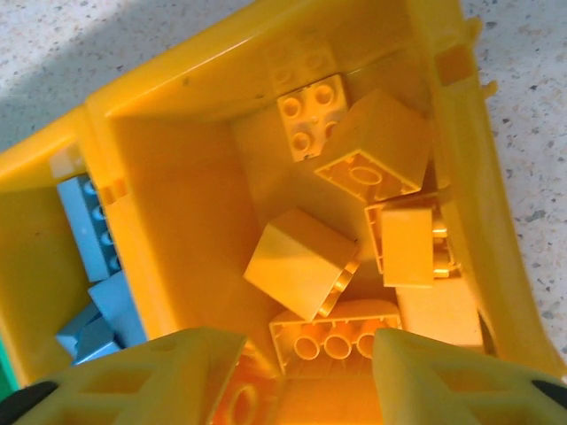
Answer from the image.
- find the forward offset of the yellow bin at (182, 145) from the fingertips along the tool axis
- 3.1 inches
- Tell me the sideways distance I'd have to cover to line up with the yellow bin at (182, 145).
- 1.8 inches to the left
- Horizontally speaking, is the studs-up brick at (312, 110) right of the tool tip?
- yep
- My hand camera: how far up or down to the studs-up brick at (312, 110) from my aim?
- 1.8 inches up
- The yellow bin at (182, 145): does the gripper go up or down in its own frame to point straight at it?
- up
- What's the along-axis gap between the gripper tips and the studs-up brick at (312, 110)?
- 3.6 inches
